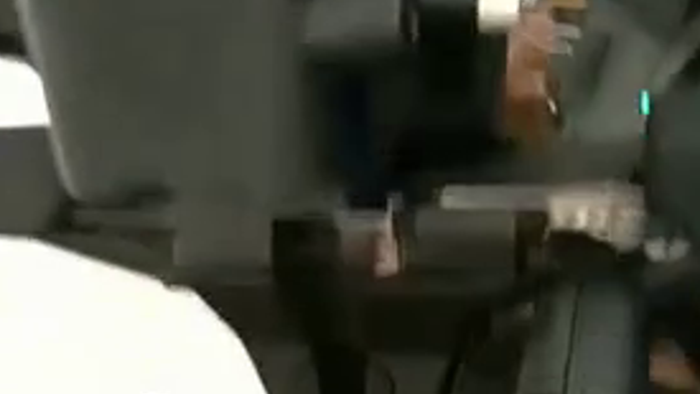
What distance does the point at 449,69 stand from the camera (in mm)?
141

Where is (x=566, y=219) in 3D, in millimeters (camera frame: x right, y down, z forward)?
(37, 4, 149)

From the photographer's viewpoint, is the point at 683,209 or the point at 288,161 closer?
the point at 288,161

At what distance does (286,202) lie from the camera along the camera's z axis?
10.3cm

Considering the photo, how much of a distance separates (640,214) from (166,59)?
0.085 metres

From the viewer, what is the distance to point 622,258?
15.5 centimetres

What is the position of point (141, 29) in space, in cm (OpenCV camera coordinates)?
(-2.6, -2.0, 10.2)

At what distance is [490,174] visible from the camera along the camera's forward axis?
149 millimetres

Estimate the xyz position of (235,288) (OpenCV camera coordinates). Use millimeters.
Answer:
(-22, 18, 158)

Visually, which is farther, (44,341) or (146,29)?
(44,341)

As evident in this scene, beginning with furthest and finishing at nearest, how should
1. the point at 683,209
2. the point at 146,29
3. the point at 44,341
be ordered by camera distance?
1. the point at 44,341
2. the point at 683,209
3. the point at 146,29

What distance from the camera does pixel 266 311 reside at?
0.515 ft

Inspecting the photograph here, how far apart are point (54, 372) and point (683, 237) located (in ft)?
11.153

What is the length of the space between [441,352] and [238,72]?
8.1cm

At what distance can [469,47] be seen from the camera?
0.456ft

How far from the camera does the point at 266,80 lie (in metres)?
0.101

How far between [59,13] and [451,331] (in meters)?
0.093

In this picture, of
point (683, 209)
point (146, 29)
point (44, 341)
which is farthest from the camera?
point (44, 341)

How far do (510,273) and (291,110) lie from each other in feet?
0.225

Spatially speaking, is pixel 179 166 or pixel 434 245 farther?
pixel 434 245

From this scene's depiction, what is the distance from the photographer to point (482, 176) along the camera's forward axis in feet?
0.490

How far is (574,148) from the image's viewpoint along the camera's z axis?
0.147 m
